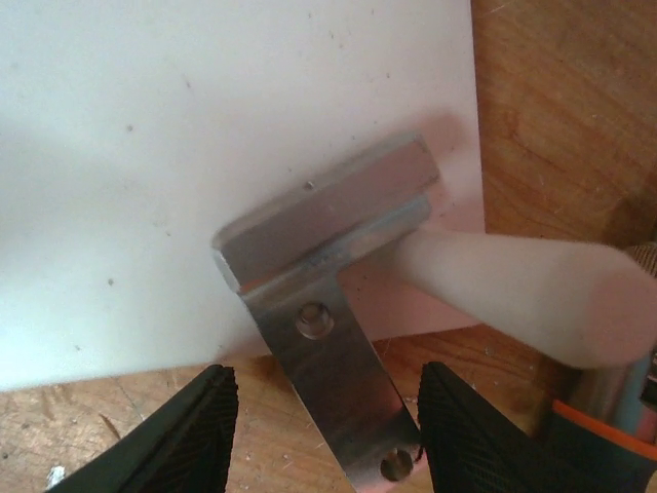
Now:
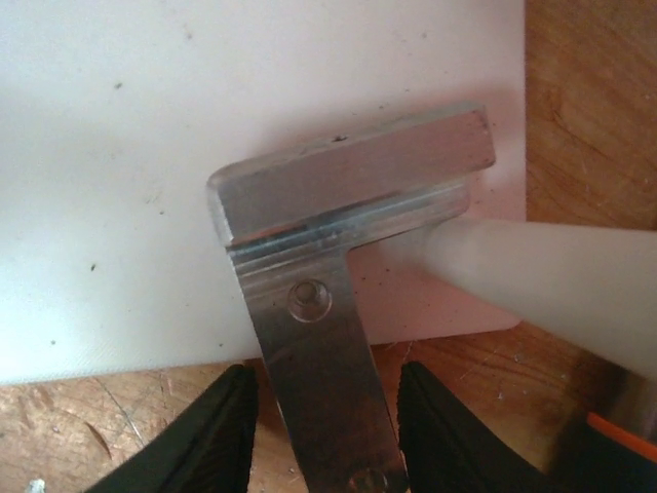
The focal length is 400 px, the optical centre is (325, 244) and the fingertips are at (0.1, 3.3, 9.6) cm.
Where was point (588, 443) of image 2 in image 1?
[553, 427]
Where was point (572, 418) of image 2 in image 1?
[540, 405]
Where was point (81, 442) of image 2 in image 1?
[96, 432]
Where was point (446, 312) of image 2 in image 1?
[420, 312]
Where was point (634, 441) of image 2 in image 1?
[594, 423]
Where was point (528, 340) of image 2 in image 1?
[494, 336]
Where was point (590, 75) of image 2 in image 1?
[542, 98]
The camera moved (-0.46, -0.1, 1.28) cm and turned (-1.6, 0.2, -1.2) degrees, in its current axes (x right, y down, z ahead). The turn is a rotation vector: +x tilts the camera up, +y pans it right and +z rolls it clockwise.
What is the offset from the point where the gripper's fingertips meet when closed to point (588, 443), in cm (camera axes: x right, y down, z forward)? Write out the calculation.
Same point in image 1: (553, 427)
Lens distortion: small
Without the rotation = (553, 427) rotated by (1.6, -0.2, 1.2) degrees = (545, 418)
Parallax in x = 545 - 588 = -43 px
Pixels from centre = 545 - 325 = 220 px
Depth = (focal length · move right - pixels from centre · move ahead) / parallax = (400 · (-0.46) - 220 · 1.28) / (-43) = (-184 - 281.6) / (-43) = -465.6 / (-43) = 10.8 cm
Right of the camera = (x - centre x) · depth / focal length = (588 - 325) · 10.8 / 400 = 7.1 cm
Down from the camera = (y - centre y) · depth / focal length = (443 - 244) · 10.8 / 400 = 5.4 cm
From the fingertips = (right, down, depth) - fingertips = (7.1, 5.4, 10.8) - (0.1, 3.3, 9.6) = (7.0, 2.1, 1.2) cm
If I closed now, would that point be between the fingertips? no
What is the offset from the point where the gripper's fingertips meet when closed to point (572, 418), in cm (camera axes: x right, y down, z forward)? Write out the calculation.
Same point in image 1: (540, 405)
Lens distortion: small
Without the rotation = (540, 405) rotated by (1.6, -0.2, 1.2) degrees = (533, 396)
Parallax in x = 533 - 572 = -39 px
Pixels from centre = 533 - 325 = 208 px
Depth = (focal length · move right - pixels from centre · move ahead) / parallax = (400 · (-0.46) - 208 · 1.28) / (-39) = (-184 - 266.24) / (-39) = -450.24 / (-39) = 11.5 cm
Right of the camera = (x - centre x) · depth / focal length = (572 - 325) · 11.5 / 400 = 7.1 cm
Down from the camera = (y - centre y) · depth / focal length = (418 - 244) · 11.5 / 400 = 5.0 cm
From the fingertips = (right, down, depth) - fingertips = (7.1, 5.0, 11.5) - (0.1, 3.3, 9.6) = (7.0, 1.7, 1.9) cm
If I closed now, would that point be between the fingertips? no
